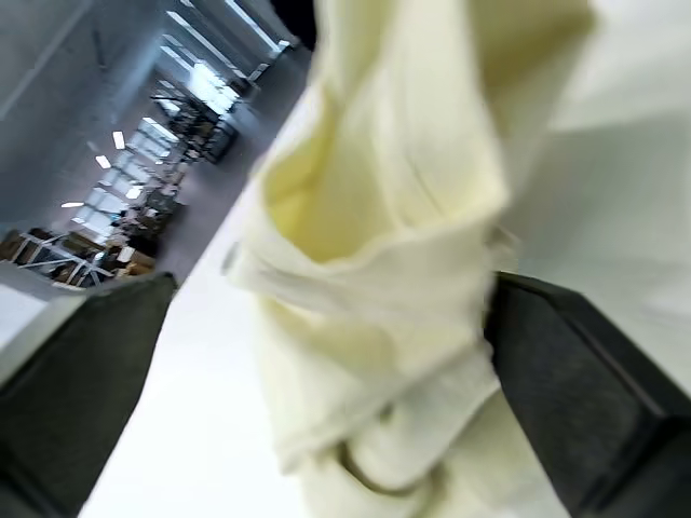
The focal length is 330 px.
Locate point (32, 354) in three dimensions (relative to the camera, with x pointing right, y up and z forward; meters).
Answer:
(-0.052, -0.013, 0.054)

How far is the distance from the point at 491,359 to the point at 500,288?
0.02 meters

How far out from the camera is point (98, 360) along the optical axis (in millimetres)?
65

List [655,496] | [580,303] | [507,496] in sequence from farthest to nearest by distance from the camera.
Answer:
[507,496], [580,303], [655,496]

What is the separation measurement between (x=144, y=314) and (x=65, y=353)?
2.3 centimetres

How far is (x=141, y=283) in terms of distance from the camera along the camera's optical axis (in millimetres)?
83

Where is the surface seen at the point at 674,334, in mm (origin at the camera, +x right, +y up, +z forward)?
(91, -17, 90)

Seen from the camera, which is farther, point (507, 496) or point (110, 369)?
point (507, 496)

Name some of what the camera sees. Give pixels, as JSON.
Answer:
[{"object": "T-shirt", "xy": [377, 248]}]

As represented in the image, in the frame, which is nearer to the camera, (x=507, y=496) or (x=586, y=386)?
(x=586, y=386)

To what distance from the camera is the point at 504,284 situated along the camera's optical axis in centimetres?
7.4

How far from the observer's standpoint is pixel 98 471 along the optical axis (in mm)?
68

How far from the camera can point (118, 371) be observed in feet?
0.23

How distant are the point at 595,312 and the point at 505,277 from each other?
0.02 metres

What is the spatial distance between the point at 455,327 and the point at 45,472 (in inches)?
3.30

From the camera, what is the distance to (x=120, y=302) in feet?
0.24

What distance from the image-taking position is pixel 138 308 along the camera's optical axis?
7.9cm

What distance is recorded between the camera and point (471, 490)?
0.330 ft
